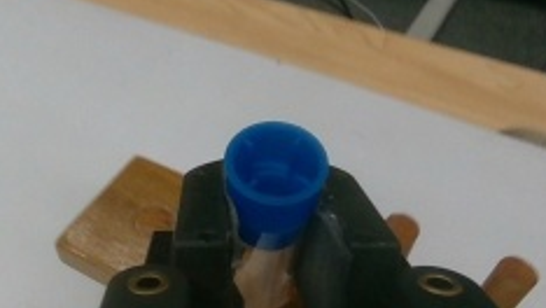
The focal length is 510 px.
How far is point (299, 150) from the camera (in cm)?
7.3
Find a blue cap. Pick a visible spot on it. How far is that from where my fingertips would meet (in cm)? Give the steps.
Where the fingertips would meet: at (253, 217), depth ≈ 11.2 cm
Blue cap: at (274, 152), depth ≈ 7.4 cm
Ahead = object depth - fingertip depth = 7.4 - 11.2 = -3.8 cm
Right of the fingertips ≈ 0.0 cm
Down from the fingertips ≈ -1.2 cm
Distance = sqrt(ahead^2 + right^2 + down^2) = sqrt((-3.8)^2 + 0.0^2 + (-1.2)^2) = 4.0 cm
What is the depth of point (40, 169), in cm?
25.7
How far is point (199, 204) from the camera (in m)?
0.080
